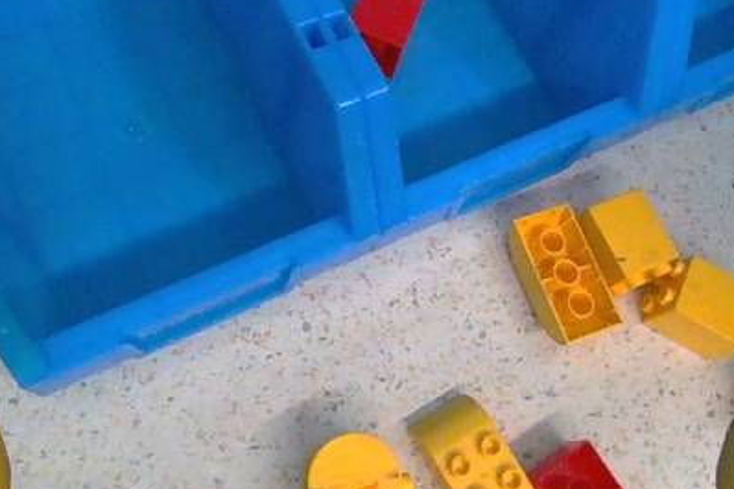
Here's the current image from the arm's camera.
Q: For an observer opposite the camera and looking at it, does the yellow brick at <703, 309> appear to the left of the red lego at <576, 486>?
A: yes
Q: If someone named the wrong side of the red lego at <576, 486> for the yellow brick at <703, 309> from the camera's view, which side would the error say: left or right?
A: left
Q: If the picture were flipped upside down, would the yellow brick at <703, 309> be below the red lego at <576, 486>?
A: yes
